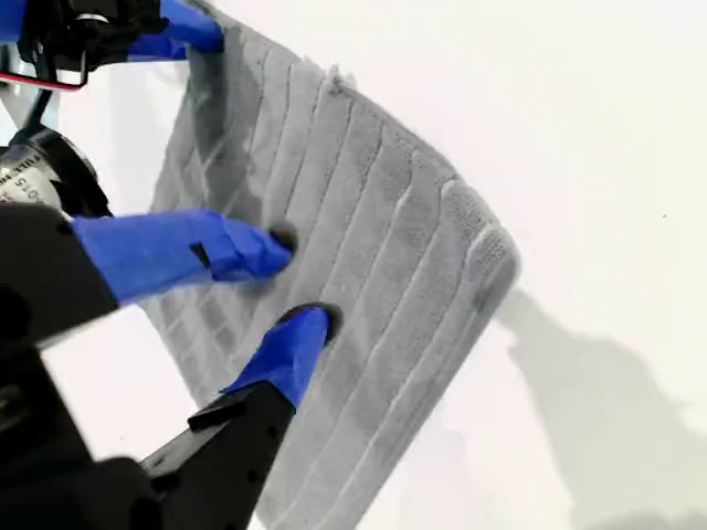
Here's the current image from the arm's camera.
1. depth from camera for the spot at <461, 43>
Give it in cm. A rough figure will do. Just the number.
23
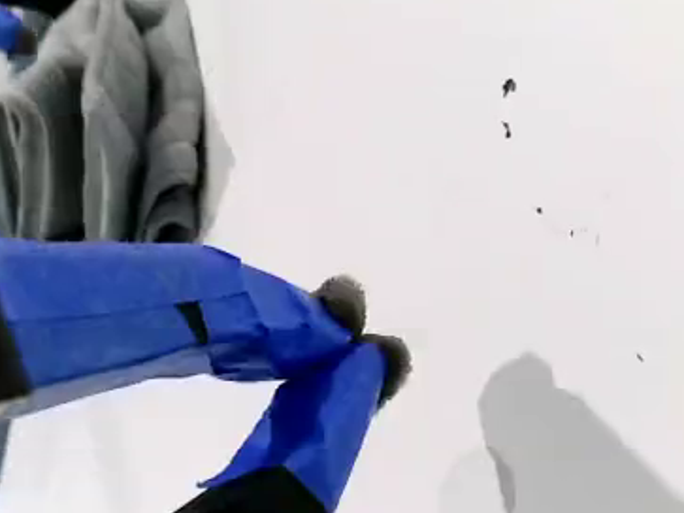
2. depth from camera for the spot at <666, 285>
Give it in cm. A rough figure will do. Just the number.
12
